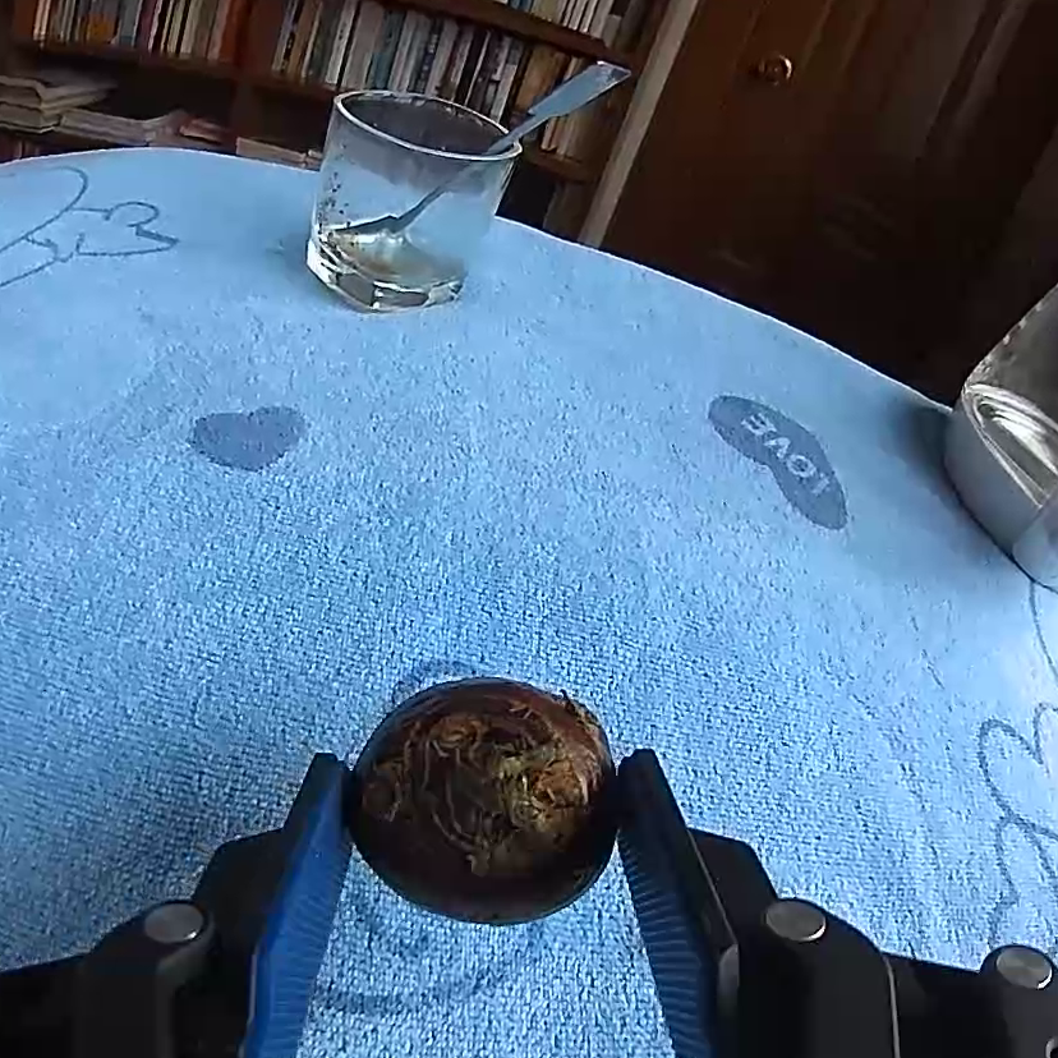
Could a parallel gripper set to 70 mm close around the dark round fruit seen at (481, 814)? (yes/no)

yes

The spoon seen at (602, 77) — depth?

The depth is 221 mm.

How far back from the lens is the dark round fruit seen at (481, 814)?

Depth: 108 mm.

